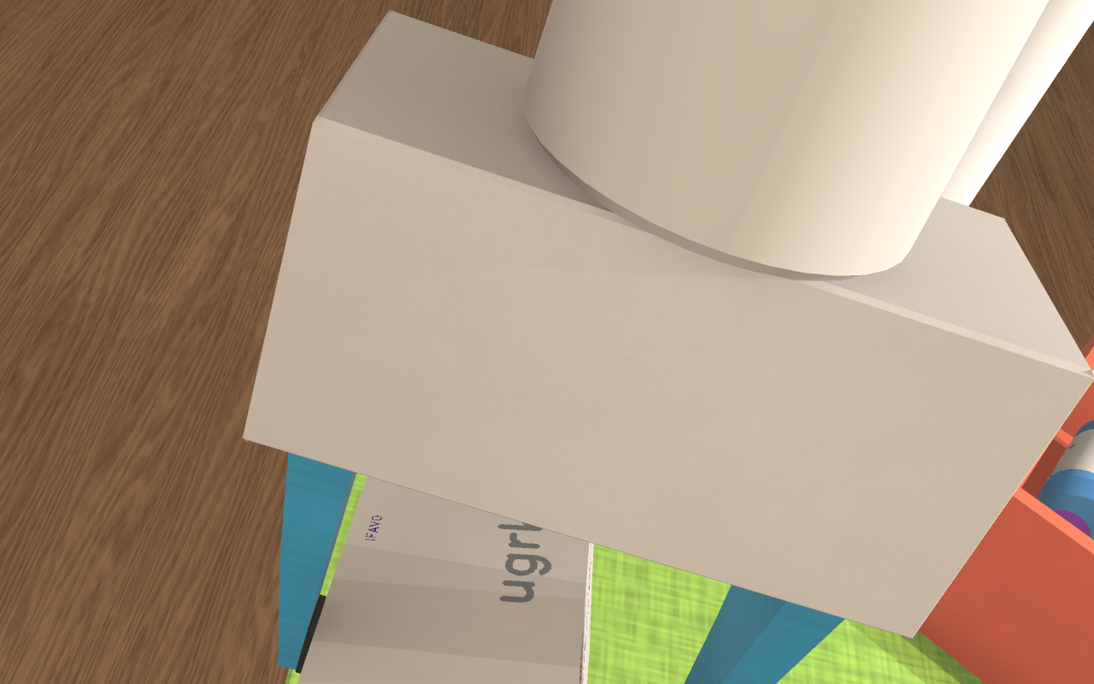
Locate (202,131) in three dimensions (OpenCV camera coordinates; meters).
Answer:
(-0.672, -0.411, 2.281)

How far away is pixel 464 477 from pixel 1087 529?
0.64 m

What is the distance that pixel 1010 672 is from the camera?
65.5 cm

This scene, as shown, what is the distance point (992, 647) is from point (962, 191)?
0.911ft

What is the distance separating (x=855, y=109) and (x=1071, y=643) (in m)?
0.56

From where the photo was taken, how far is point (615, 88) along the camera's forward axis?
164mm

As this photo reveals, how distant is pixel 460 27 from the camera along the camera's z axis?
2819 millimetres

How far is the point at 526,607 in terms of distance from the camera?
0.27 m

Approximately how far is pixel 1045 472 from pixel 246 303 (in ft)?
4.82

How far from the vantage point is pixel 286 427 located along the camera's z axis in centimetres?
19.8

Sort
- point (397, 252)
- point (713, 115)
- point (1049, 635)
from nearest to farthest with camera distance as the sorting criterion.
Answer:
point (713, 115) → point (397, 252) → point (1049, 635)

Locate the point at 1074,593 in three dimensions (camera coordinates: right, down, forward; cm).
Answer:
(27.4, 13.1, 60.7)

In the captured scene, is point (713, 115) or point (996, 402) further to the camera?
point (996, 402)

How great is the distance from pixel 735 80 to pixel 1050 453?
2.480 ft

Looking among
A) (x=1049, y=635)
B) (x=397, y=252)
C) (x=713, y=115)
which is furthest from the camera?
(x=1049, y=635)

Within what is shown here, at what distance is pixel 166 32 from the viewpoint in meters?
2.48

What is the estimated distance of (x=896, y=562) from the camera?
8.00 inches

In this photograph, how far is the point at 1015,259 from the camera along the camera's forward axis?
210mm

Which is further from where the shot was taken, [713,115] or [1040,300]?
[1040,300]

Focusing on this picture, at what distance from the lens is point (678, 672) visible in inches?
24.37

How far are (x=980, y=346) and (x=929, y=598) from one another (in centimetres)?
5.3

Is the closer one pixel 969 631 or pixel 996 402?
pixel 996 402

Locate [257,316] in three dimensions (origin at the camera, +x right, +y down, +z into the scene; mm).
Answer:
(-489, -43, 1978)
